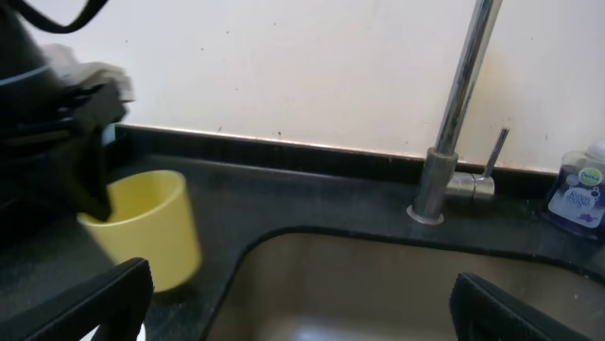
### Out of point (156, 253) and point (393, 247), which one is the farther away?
Point (393, 247)

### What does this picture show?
It shows a kitchen sink set in a dark countertop, with a metal faucet behind it, a yellow cup-like container on the left and a bottle on the right.

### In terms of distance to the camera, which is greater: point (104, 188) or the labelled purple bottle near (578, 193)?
The labelled purple bottle near (578, 193)

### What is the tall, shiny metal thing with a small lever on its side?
A faucet

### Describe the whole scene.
A sink is set into a dark countertop against a white wall, with a silver faucet standing behind the basin. On the left, a yellow cup-like container is next to a blurry black object, and on the right a bottle with a purple label stands on the counter. The dark tips of a gripper reach in from the bottom of the view.

